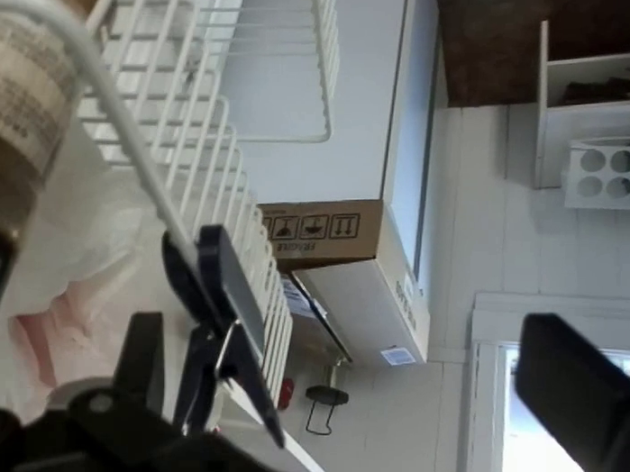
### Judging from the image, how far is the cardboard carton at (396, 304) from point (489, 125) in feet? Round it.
Estimated: 3 ft.

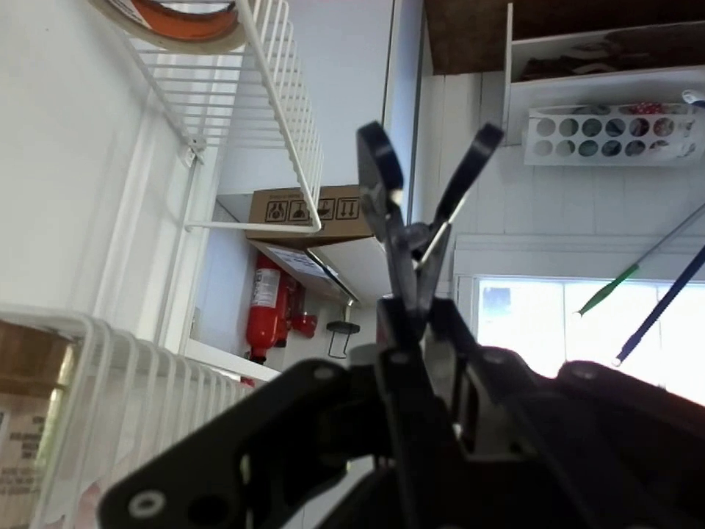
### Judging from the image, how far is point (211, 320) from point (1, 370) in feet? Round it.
Estimated: 3 ft.

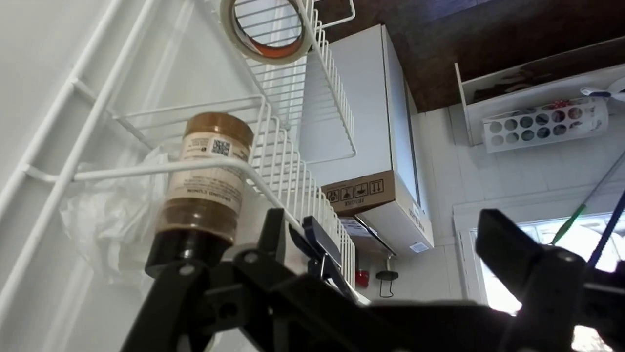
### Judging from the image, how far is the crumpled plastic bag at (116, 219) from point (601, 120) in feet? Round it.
Estimated: 6 ft.

